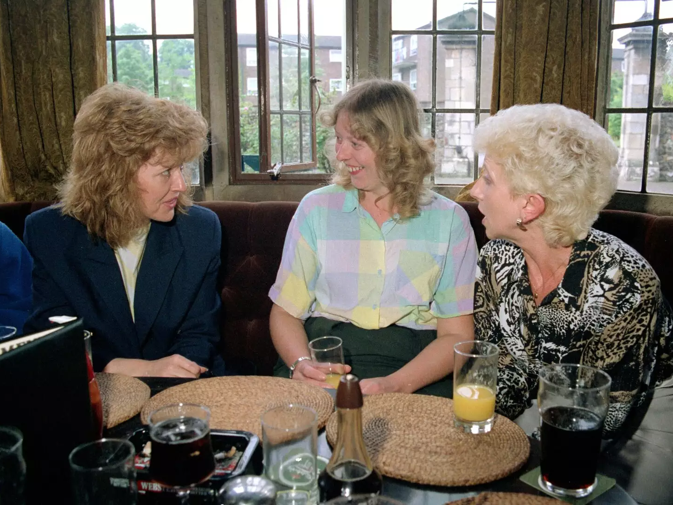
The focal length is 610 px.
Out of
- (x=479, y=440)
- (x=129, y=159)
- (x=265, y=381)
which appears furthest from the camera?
(x=129, y=159)

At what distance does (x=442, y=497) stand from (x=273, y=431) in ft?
0.95

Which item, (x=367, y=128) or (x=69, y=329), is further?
(x=367, y=128)

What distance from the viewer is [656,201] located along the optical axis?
10.0 feet

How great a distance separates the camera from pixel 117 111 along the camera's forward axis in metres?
1.82

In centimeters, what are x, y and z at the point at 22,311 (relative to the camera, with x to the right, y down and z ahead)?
(-109, 20, 212)

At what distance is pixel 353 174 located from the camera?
6.64ft

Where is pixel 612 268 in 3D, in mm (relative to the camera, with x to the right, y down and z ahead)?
(709, 40, 1582)

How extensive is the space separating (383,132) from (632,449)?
1158 mm

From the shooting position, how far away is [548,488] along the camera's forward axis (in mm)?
1004

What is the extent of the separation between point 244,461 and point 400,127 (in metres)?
1.34

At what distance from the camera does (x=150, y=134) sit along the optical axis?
1809 millimetres

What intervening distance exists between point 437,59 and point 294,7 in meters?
0.83

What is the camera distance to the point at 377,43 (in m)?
3.31

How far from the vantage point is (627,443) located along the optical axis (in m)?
1.55

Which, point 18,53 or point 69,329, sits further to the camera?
point 18,53

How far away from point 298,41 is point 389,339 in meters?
2.06

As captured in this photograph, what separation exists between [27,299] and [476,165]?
2376 millimetres

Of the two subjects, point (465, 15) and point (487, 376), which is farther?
point (465, 15)

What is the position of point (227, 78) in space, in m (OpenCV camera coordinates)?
(-0.59, -0.94, 3.32)

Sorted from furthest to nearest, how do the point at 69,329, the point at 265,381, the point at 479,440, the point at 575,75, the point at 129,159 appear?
the point at 575,75 → the point at 129,159 → the point at 265,381 → the point at 479,440 → the point at 69,329

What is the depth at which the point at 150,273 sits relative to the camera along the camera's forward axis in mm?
1869

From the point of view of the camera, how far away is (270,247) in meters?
2.48
